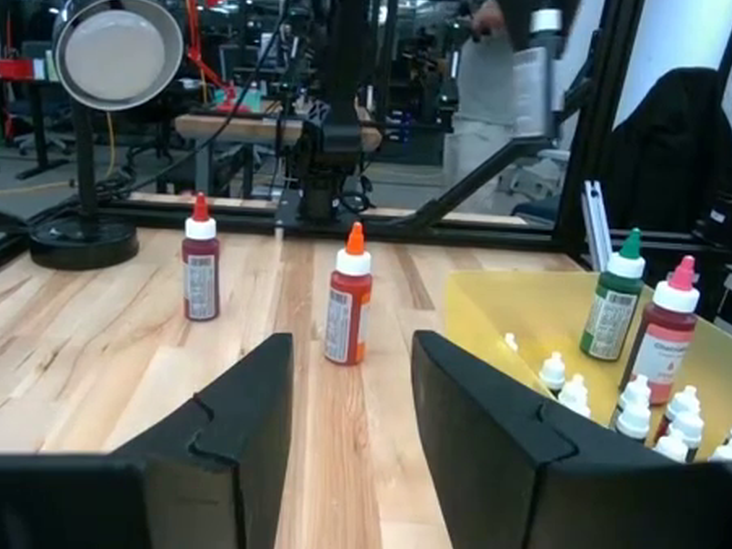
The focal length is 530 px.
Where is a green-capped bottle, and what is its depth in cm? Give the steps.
Location: (620, 283)
Opposite edges: (595, 358), (638, 229)
Span in pixels = sqrt((638 - 595)**2 + (358 - 229)**2) = 136 px
Physical span ~ 12.2 cm
Depth = focal length * physical span / span in pixels = 530 * 12.2 / 136 = 47.5 cm
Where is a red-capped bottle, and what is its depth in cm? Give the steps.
Location: (202, 242)
Opposite edges: (201, 194), (201, 320)
Span in pixels = 320 - 194 = 126 px
Physical span ~ 12.0 cm
Depth = focal length * physical span / span in pixels = 530 * 12.0 / 126 = 50.5 cm
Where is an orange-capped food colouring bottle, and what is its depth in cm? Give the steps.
Location: (349, 278)
Opposite edges: (342, 364), (358, 222)
Span in pixels = sqrt((358 - 342)**2 + (364 - 222)**2) = 143 px
Physical span ~ 12.0 cm
Depth = focal length * physical span / span in pixels = 530 * 12.0 / 143 = 44.5 cm
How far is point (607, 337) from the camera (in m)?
0.471
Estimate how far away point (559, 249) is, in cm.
78.5
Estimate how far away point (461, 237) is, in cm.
77.6
